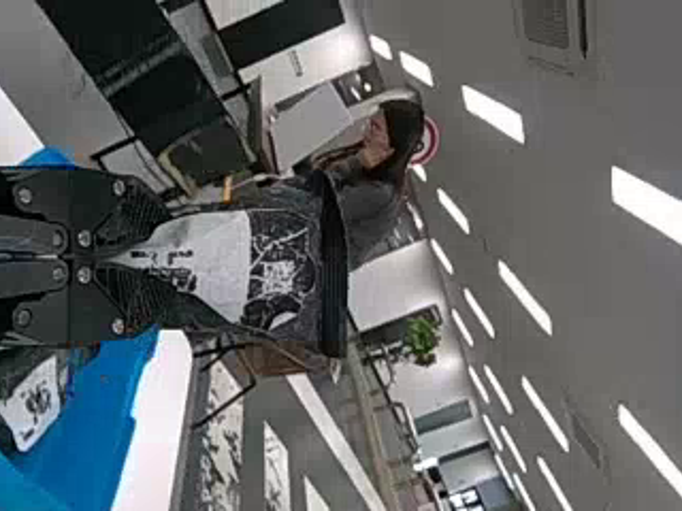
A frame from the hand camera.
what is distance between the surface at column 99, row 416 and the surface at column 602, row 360 4.47 metres
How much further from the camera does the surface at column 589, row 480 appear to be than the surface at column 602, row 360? 1.30 metres
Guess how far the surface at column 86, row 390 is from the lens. 0.46 metres
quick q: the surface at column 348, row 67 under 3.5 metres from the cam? no
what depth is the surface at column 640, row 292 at 3.20 metres
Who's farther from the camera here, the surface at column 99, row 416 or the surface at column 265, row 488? the surface at column 265, row 488
